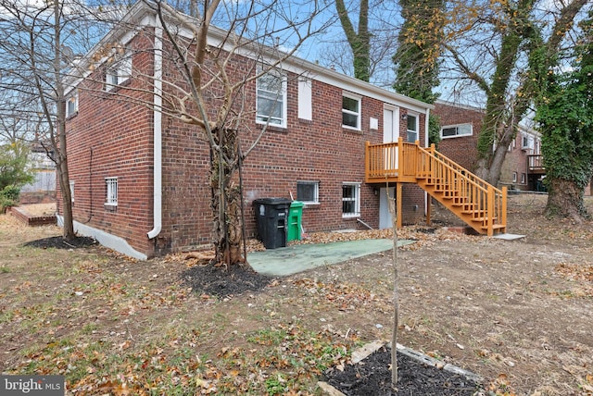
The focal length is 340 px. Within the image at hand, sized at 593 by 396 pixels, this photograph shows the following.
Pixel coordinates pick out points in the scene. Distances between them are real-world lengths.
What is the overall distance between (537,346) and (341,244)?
523 centimetres

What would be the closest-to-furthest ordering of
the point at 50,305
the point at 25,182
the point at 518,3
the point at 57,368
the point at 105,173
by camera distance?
the point at 57,368 → the point at 50,305 → the point at 105,173 → the point at 518,3 → the point at 25,182

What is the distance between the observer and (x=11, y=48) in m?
6.03

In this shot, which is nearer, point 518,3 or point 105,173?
point 105,173

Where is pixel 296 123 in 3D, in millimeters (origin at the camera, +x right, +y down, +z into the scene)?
(-13, -2076, 9336)

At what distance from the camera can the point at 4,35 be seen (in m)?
6.10

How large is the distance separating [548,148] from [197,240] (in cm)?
1250

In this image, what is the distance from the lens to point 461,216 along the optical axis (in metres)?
9.88

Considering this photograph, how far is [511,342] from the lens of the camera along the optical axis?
10.6ft

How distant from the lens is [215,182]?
484 cm

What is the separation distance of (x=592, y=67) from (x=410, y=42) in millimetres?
6056

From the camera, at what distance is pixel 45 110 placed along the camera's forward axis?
26.6 feet

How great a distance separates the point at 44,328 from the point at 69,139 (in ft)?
32.9

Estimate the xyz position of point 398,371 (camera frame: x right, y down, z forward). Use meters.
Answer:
(0.78, 1.33, 2.56)

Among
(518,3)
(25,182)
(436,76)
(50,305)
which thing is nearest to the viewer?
(50,305)

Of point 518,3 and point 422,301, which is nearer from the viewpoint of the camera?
point 422,301

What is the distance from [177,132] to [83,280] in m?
3.30

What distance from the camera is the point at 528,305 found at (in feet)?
13.9

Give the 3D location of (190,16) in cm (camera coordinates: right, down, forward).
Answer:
(-182, -312, 574)

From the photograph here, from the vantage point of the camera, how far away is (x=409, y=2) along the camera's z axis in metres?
12.7

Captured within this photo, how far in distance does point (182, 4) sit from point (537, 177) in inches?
1156

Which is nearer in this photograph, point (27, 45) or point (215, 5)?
point (215, 5)

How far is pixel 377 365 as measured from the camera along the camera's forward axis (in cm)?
268
